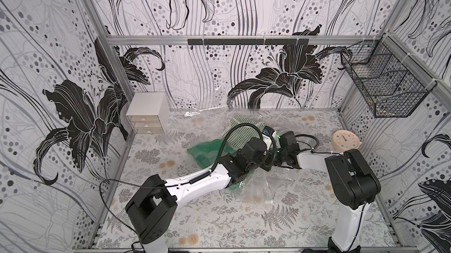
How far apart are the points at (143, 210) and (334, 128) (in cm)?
102.9
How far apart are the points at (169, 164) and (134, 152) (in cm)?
19.4
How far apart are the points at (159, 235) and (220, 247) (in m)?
0.374
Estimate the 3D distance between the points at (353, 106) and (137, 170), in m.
1.164
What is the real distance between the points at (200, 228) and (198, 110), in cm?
62.6
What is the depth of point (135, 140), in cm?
110.2
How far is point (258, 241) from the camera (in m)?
0.800
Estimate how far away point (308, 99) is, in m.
1.231
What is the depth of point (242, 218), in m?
0.853
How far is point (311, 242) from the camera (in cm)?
79.4
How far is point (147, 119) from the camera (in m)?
1.045
